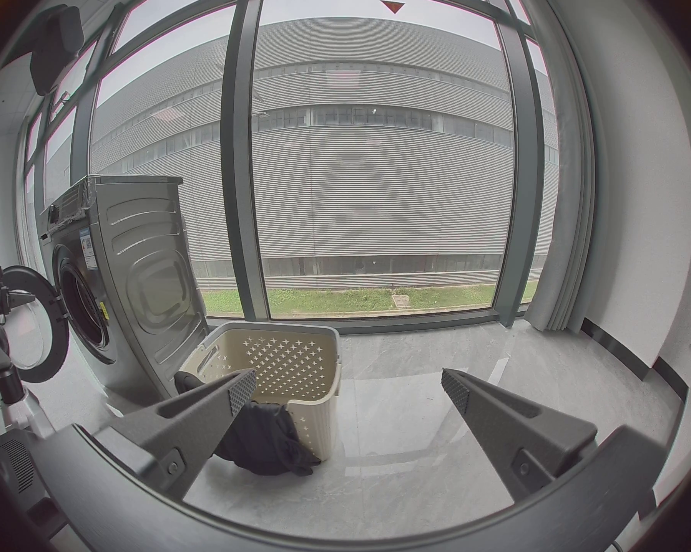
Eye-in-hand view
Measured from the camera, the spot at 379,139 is 80.1 cm away.
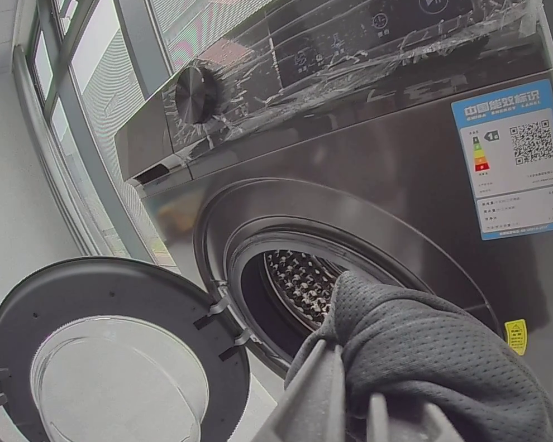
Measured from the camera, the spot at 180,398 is 40.6 cm away.
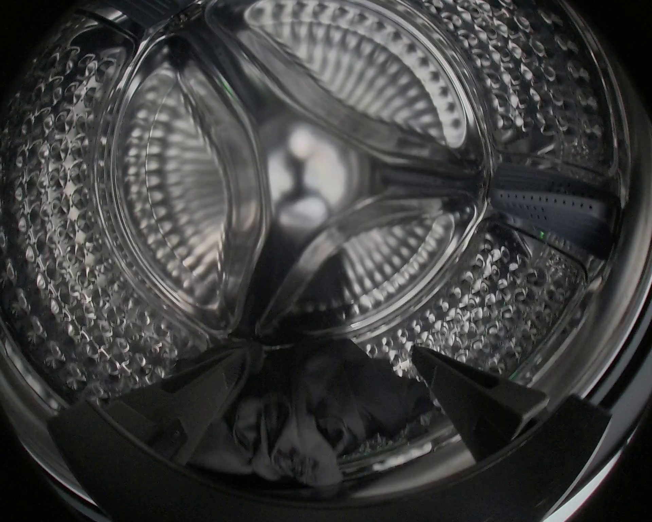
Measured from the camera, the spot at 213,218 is 14.2 cm away.
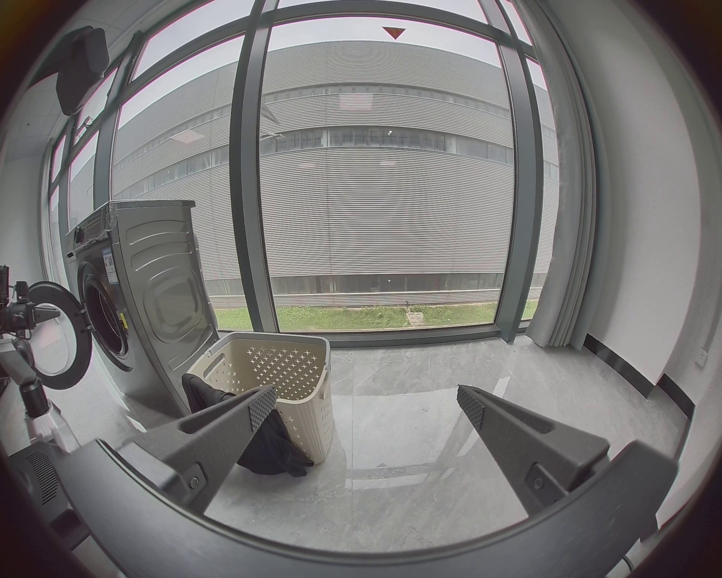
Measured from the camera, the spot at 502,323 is 109.7 cm away.
